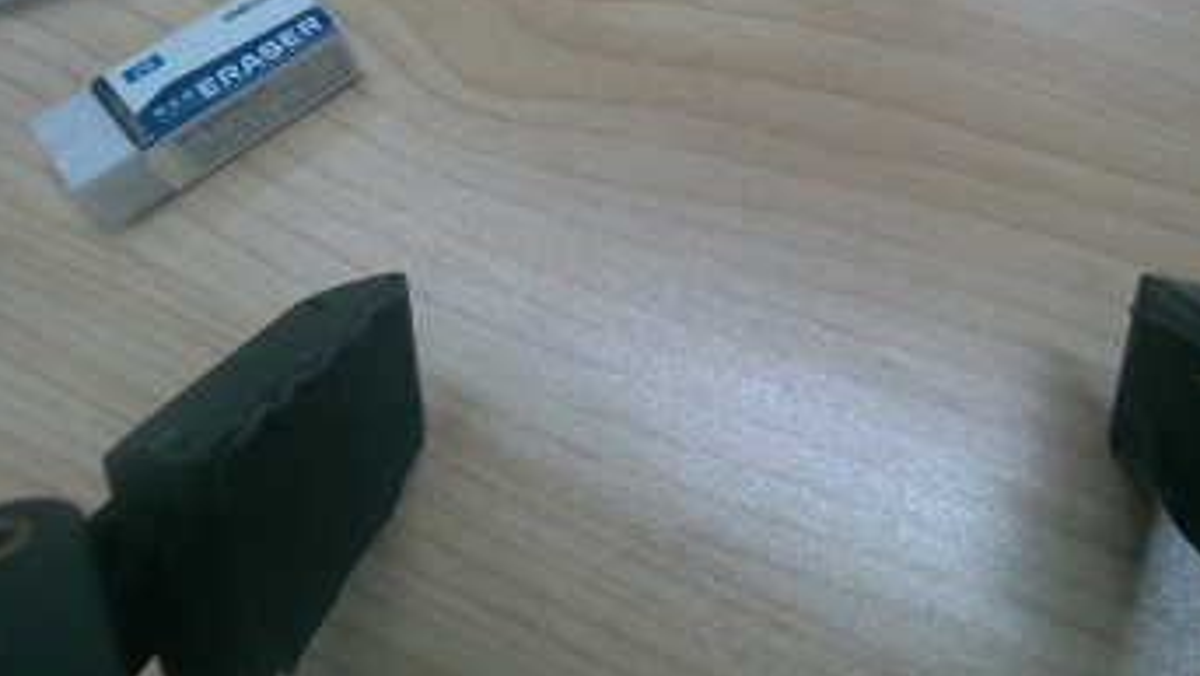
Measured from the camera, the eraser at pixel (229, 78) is 113 mm away.
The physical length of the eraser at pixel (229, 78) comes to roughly 43 mm.
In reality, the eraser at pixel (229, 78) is 20 mm wide.
